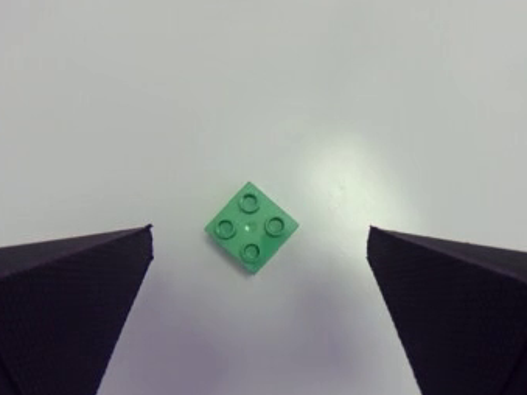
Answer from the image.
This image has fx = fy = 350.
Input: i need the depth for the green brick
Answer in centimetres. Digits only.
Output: 15.7
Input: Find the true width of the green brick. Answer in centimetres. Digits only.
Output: 3.1
